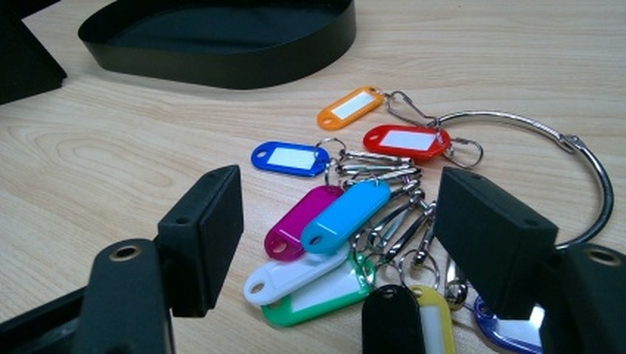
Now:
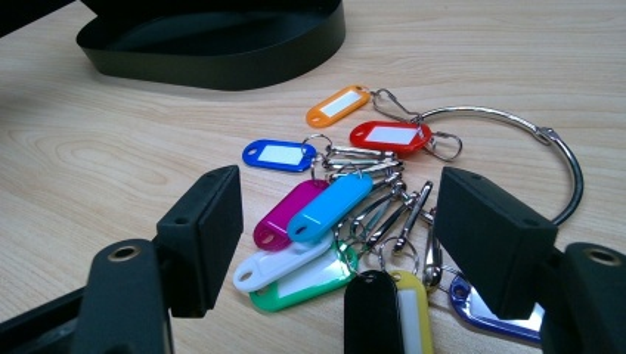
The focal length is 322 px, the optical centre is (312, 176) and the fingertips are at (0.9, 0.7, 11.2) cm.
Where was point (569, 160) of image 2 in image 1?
[597, 170]
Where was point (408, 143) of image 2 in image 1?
[426, 149]
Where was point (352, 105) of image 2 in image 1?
[365, 107]
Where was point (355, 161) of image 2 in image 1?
[370, 167]
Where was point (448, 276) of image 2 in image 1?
[471, 292]
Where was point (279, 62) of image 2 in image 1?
[289, 61]
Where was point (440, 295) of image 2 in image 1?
[464, 313]
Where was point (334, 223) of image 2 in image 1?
[351, 233]
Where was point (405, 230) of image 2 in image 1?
[425, 242]
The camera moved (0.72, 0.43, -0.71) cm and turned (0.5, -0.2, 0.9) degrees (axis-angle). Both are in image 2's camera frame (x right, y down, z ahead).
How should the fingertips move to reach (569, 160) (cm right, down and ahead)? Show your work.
Match in image 1: (597, 170)
Lens distortion: small
With the camera's turn undone = (597, 170) rotated by (-0.5, 0.2, -0.9) degrees = (599, 168)
Parallax in x = 599 − 569 = 30 px
Pixels from centre = 599 − 312 = 287 px
Depth = (focal length × move right − pixels from centre × move ahead) / parallax = (322 × 0.72 − 287 × (-0.71)) / 30 = (231.84 − (-203.77)) / 30 = 435.61 / 30 = 14.5 cm
Right of the camera = (x − centre x) × depth / focal length = (569 − 312) × 14.5 / 322 = 11.6 cm
Down from the camera = (y − centre y) × depth / focal length = (160 − 176) × 14.5 / 322 = -0.7 cm
From the fingertips = (right, down, depth) − fingertips = (11.6, -0.7, 14.5) − (0.9, 0.7, 11.2) = (10.7, -1.4, 3.3) cm
Between the fingers? no
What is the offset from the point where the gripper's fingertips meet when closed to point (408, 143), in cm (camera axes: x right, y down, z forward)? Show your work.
Match in image 1: (426, 149)
Lens distortion: small
With the camera's turn undone = (426, 149) rotated by (-0.5, 0.2, -0.9) degrees = (427, 150)
Parallax in x = 427 − 408 = 19 px
Pixels from centre = 427 − 312 = 115 px
Depth = (focal length × move right − pixels from centre × move ahead) / parallax = (322 × 0.72 − 115 × (-0.71)) / 19 = (231.84 − (-81.65)) / 19 = 313.49 / 19 = 16.5 cm
Right of the camera = (x − centre x) × depth / focal length = (408 − 312) × 16.5 / 322 = 4.9 cm
Down from the camera = (y − centre y) × depth / focal length = (143 − 176) × 16.5 / 322 = -1.7 cm
From the fingertips = (right, down, depth) − fingertips = (4.9, -1.7, 16.5) − (0.9, 0.7, 11.2) = (4.0, -2.4, 5.3) cm
Between the fingers? no
